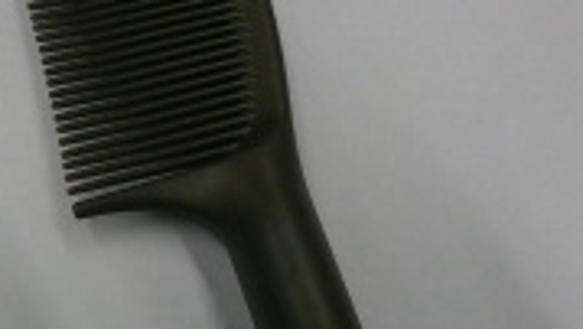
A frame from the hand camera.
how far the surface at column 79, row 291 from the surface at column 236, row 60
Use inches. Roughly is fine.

about 2 in

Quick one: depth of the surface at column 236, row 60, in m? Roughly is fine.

about 0.15 m

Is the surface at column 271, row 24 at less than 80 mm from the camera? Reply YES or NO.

NO

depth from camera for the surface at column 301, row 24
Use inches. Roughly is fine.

about 7 in

